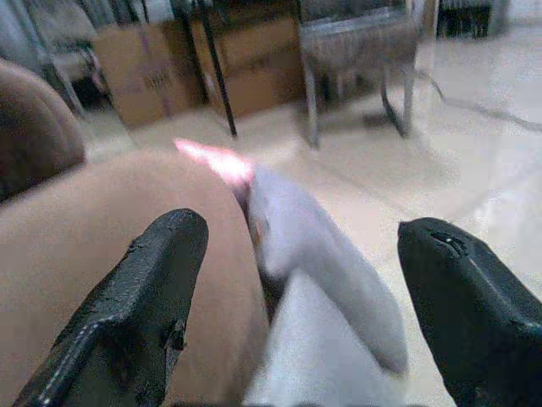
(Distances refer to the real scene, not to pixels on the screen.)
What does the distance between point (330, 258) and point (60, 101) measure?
0.63 meters

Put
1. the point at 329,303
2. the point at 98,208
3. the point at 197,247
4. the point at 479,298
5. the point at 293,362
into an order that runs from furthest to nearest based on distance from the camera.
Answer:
the point at 98,208
the point at 329,303
the point at 293,362
the point at 197,247
the point at 479,298

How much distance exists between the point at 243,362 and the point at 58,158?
0.58 m

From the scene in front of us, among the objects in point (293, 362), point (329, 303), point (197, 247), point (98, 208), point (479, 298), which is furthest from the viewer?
point (98, 208)

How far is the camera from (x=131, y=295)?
61mm

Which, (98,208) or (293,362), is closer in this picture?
(293,362)

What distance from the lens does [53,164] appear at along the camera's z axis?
66.8cm

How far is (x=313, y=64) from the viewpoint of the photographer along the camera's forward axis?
1203 millimetres

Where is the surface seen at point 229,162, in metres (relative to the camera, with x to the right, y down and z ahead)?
(-0.092, -0.086, 0.713)

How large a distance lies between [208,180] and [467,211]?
0.73 meters

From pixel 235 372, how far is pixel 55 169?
0.58 m

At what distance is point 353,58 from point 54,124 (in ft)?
3.04

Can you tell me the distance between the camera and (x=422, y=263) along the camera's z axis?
0.09 metres

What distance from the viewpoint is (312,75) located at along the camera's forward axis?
123.5 centimetres

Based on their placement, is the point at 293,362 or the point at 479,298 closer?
the point at 479,298

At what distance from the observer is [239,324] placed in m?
0.34

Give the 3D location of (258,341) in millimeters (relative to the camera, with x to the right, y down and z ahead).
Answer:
(-15, 138, 348)

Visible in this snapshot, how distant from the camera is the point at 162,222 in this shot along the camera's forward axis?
3.55 inches

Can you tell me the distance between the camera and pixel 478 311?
65mm

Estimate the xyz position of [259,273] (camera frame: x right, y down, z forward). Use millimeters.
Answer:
(-18, 85, 429)

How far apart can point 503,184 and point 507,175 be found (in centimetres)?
4.9

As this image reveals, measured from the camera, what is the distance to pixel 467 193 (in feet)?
3.27

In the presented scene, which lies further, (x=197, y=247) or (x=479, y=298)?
(x=197, y=247)
